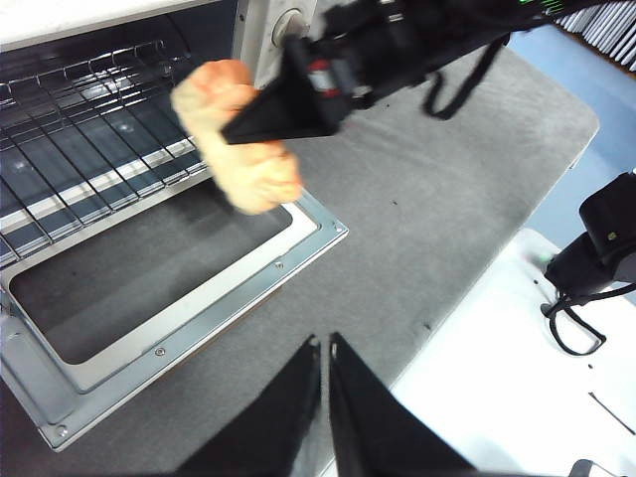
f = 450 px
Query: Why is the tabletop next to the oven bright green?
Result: The tabletop next to the oven is actually grey, not bright green.
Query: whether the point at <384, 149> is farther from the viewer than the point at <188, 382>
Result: yes
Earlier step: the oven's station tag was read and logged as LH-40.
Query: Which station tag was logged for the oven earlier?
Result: The oven's station tag was logged as LH-40.
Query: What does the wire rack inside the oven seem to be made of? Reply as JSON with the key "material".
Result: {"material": "metal"}
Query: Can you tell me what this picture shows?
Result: A black robot gripper holds what looks like a piece of bread near a toaster oven, with part of another black gripper visible at the right.
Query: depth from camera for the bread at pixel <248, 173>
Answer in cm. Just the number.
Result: 30.2
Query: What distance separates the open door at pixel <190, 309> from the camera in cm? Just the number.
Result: 35.3
